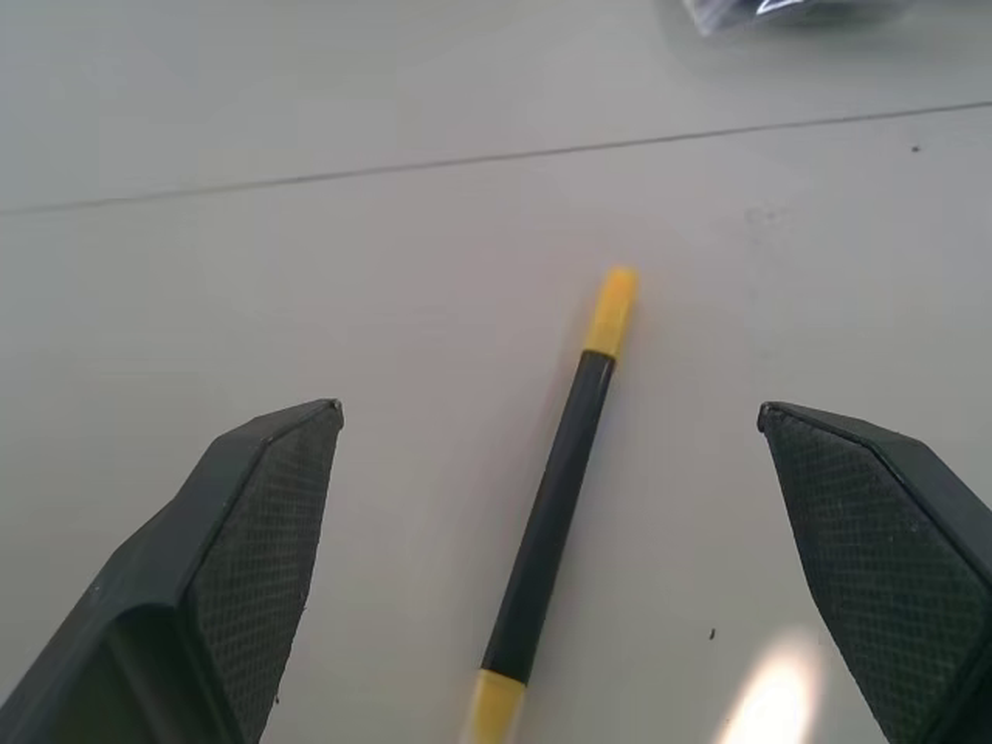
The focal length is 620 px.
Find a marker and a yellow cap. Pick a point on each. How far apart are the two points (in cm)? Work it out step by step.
Marker: at (554, 501), depth ≈ 14.8 cm
Yellow cap: at (613, 299), depth ≈ 18.2 cm
Offset across the image ≈ 5.7 cm
Depth offset = 18.2 - 14.8 = 3.4 cm
Straight-line distance = sqrt(offset across the image^2 + depth offset^2) = sqrt(5.7^2 + 3.4^2) = 6.6 cm
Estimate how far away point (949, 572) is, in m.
0.061
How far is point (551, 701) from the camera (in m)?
0.133
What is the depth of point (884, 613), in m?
0.070
